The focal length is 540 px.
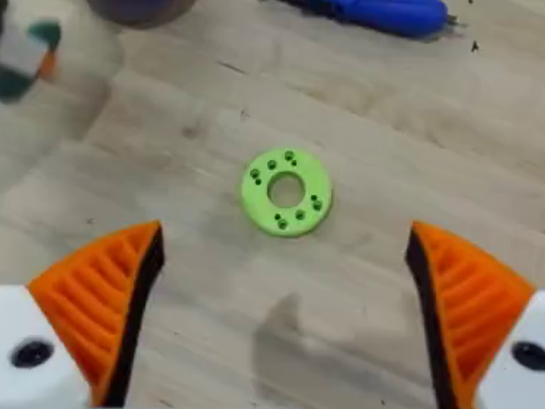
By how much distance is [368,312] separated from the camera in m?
0.520

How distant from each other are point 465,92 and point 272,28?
0.708 ft

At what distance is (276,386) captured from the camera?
509 mm

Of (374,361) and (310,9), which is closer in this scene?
(374,361)

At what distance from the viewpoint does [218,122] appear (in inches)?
22.20

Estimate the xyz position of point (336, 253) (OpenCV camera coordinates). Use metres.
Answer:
(0.063, 0.049, 0.532)

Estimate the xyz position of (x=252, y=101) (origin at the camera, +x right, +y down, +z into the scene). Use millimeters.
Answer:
(-22, -109, 567)

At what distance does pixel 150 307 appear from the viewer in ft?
1.732

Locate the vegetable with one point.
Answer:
[15, 80]

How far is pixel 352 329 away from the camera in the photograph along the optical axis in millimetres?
517

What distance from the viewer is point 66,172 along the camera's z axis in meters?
0.560

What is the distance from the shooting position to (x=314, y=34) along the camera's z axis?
579 millimetres

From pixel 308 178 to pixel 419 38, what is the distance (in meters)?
0.198

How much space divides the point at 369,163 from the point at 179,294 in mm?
233

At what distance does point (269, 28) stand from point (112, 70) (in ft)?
0.578

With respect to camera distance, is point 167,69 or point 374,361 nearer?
point 374,361

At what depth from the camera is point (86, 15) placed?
1.951 ft
